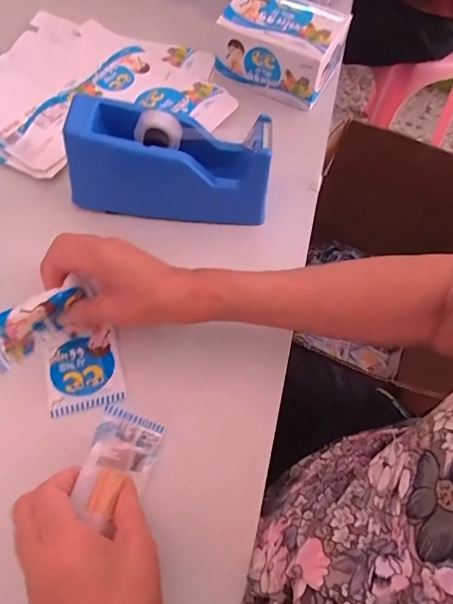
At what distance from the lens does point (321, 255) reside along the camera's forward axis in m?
1.185

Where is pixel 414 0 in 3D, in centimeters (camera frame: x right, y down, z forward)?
(41.5, -66.6, 98.1)

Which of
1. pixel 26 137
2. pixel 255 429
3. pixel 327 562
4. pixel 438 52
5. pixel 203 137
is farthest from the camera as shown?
pixel 438 52

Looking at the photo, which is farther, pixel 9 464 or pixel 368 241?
pixel 368 241

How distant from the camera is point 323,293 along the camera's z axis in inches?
13.67

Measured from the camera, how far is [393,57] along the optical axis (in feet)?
3.317

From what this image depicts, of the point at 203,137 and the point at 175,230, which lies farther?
the point at 175,230

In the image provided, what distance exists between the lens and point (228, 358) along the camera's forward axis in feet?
1.334

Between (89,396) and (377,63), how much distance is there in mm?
1037

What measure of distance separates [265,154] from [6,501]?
1.673ft

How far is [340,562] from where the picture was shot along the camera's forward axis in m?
0.251

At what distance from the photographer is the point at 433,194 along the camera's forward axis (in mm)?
973

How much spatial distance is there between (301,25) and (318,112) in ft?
0.331

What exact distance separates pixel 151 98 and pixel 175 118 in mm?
147

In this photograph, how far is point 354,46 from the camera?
101.0cm

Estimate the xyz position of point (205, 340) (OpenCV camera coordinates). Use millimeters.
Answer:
(-19, 35, 409)

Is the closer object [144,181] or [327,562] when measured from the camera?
[327,562]

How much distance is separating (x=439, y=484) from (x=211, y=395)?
21.8 centimetres

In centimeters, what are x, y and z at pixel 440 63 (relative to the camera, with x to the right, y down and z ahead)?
(50.1, -56.0, 104.2)

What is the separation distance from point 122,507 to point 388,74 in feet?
3.716

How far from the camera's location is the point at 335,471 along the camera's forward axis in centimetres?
35.4

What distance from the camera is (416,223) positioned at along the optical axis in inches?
41.67

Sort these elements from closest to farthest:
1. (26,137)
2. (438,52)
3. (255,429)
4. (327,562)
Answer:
(327,562) → (255,429) → (26,137) → (438,52)
